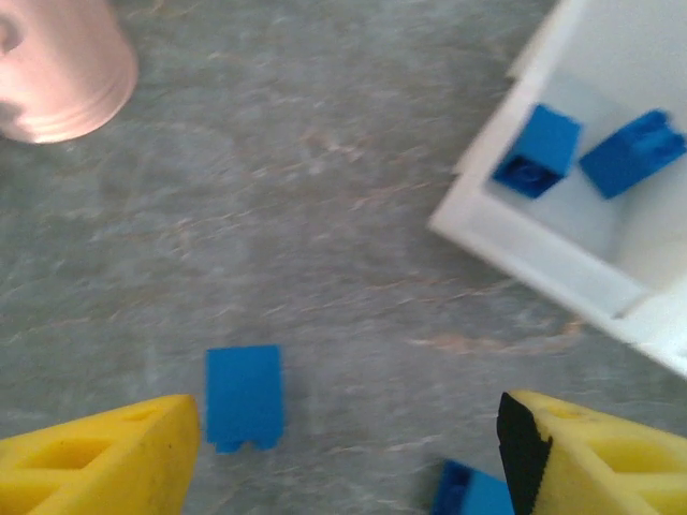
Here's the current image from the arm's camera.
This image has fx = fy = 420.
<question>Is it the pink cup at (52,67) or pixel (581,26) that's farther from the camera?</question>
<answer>Of the pair the pink cup at (52,67) and pixel (581,26), the one farther out is pixel (581,26).</answer>
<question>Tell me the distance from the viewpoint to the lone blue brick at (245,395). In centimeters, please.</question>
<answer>The scene depth at the lone blue brick at (245,395) is 17.8 centimeters.</answer>
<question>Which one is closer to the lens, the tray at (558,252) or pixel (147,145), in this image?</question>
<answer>Comparing how far the tray at (558,252) and pixel (147,145) are from the camera, the nearer is the tray at (558,252).</answer>
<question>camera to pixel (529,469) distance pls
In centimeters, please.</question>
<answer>Looking through the camera, pixel (529,469) is about 7.9 centimeters away.</answer>
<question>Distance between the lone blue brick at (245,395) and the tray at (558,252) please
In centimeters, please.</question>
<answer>distance from the lone blue brick at (245,395) to the tray at (558,252) is roughly 16.2 centimeters</answer>
